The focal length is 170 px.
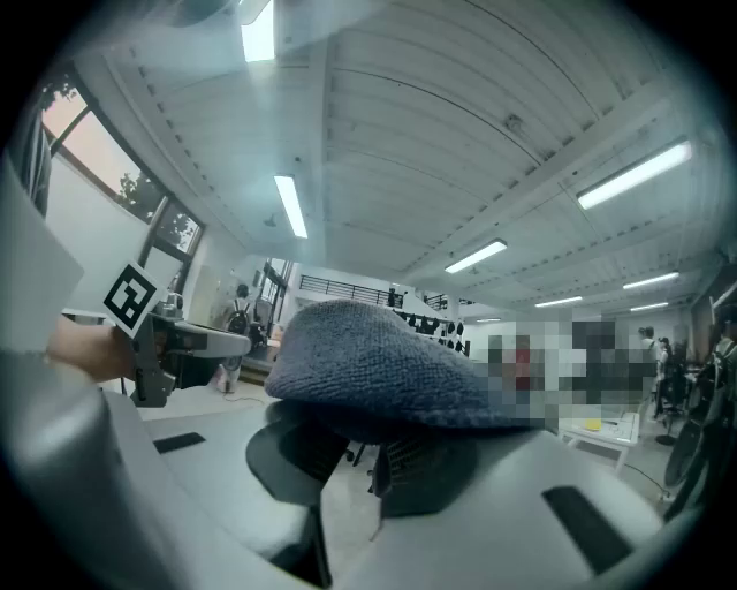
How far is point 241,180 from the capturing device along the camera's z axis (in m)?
1.797

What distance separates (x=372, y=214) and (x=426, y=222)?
800mm

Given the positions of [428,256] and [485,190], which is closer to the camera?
[485,190]

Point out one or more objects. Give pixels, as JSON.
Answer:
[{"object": "cloth", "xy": [380, 369]}]

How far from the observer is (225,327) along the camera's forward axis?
216.9 cm

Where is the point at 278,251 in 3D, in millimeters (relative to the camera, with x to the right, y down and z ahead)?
(-2120, -1105, 3749)

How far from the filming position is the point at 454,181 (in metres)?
1.558

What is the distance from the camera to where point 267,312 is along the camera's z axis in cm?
508.4

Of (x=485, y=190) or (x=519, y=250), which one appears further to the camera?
(x=519, y=250)

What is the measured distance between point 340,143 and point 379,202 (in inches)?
35.94

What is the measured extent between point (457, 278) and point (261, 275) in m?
5.490

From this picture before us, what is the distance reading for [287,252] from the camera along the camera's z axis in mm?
3780

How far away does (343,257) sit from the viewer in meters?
4.084

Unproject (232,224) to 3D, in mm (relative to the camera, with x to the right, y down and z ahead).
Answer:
(-2649, -1452, 2722)

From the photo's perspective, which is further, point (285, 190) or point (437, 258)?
point (437, 258)

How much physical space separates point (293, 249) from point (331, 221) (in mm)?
1579

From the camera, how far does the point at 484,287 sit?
13.478 ft

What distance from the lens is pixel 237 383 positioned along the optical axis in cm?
255.2
